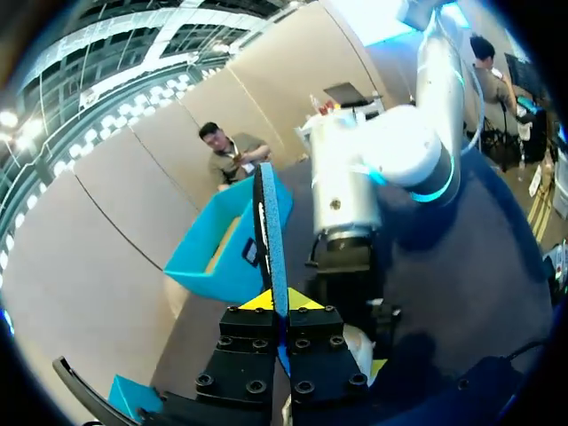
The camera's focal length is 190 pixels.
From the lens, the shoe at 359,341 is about 0.16 m away.
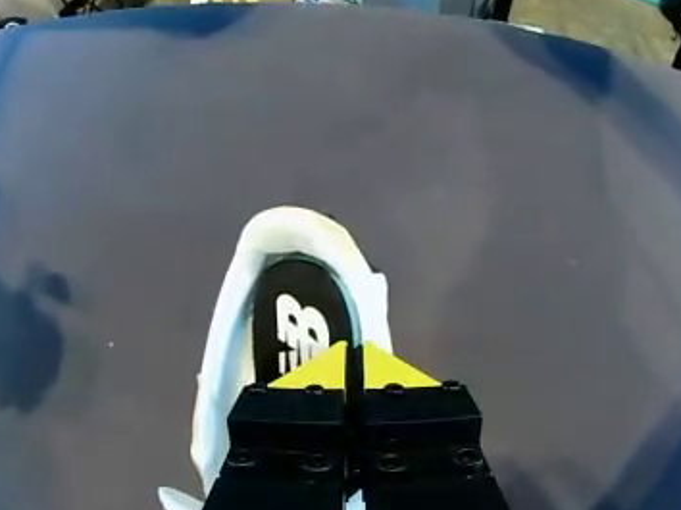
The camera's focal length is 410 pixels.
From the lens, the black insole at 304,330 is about 0.20 m away.
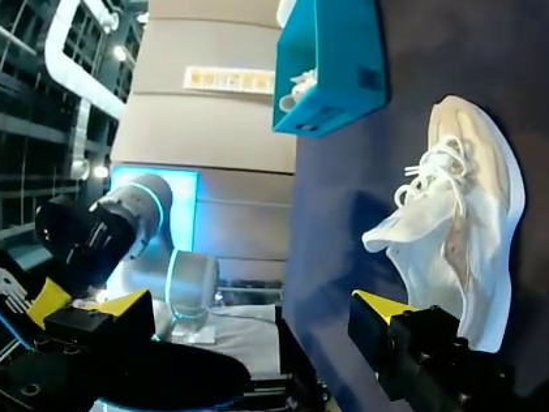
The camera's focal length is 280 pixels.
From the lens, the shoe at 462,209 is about 0.19 m away.
